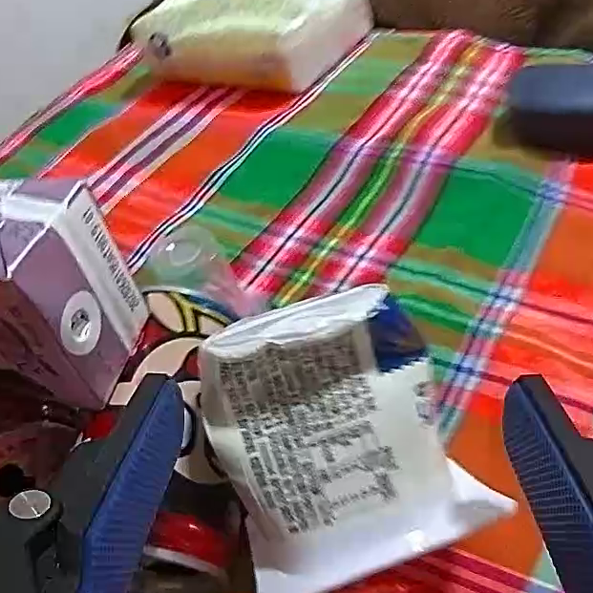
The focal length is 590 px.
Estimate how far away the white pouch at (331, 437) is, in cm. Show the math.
Real span ≈ 4.9 cm
Opposite edges: (229, 479), (433, 397)
Apparent span = √((433 - 229)² + (479 - 397)²) = 220 px
Depth = focal length × real span / apparent span = 590 × 4.9 / 220 = 13.1 cm
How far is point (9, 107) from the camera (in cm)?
103.6
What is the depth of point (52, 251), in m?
0.12
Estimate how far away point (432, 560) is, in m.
0.14
